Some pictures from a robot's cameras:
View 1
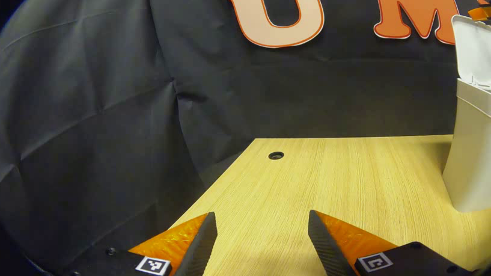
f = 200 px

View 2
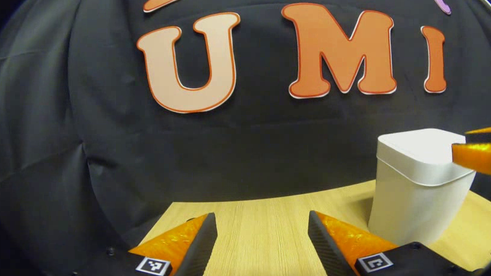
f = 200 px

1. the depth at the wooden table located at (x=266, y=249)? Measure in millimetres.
408 mm
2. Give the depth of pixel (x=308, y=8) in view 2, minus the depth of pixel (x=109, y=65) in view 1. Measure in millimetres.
-110 mm
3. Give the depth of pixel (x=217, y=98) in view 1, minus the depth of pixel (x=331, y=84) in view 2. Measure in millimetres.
250 mm
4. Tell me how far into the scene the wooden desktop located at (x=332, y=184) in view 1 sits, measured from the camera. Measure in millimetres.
438 mm
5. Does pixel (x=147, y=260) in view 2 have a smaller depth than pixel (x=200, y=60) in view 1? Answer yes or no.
Yes
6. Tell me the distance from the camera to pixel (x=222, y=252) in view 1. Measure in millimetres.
318 mm
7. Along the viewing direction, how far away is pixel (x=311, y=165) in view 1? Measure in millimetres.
542 mm
